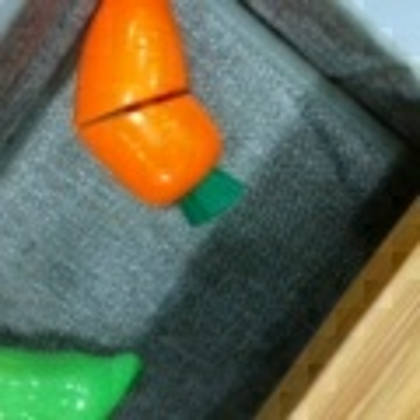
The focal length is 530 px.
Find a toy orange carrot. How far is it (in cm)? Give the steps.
Pixel: (134, 110)
Opposite edges: (85, 137), (189, 97)
Size in the image = sqrt((189 - 85)^2 + (137 - 97)^2) = 111 px
Physical size ≈ 3.2 cm
Distance = focal length * physical size / size in the image = 530 * 3.2 / 111 = 15.3 cm
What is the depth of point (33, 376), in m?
0.174
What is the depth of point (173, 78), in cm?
15.2
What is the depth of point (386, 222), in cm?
19.1
